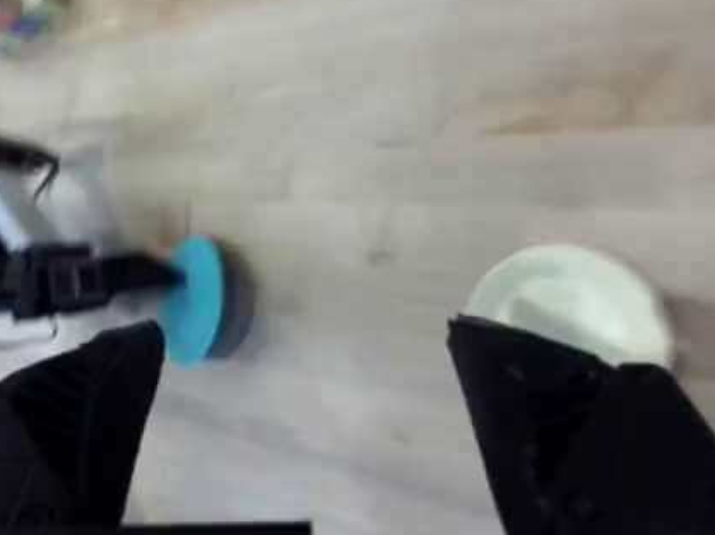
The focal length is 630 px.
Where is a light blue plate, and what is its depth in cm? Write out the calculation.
Location: (194, 301)
Edges: (183, 365), (202, 238)
Size in the image = sqrt((202 - 183)^2 + (365 - 238)^2) = 128 px
True size: about 10.9 cm
Distance from the camera = focal length * true size / size in the image = 630 * 10.9 / 128 = 53.6 cm
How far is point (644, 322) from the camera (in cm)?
34.0
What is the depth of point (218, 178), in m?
0.551
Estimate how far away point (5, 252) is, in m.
0.557
